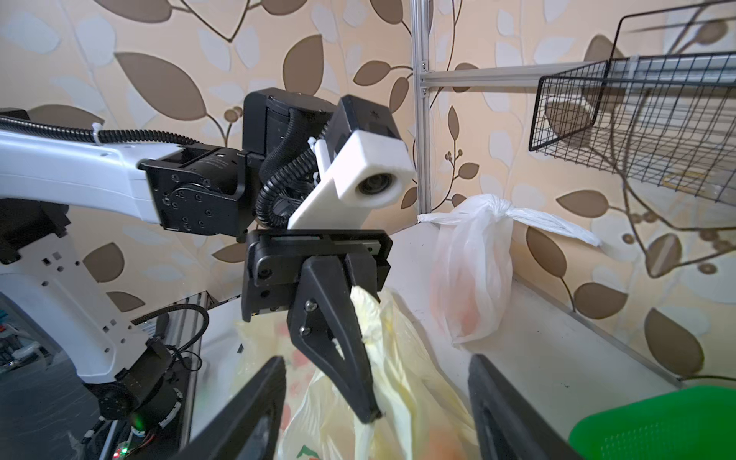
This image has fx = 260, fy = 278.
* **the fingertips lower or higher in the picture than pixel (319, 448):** higher
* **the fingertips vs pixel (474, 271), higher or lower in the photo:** lower
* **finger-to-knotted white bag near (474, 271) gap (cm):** 41.0
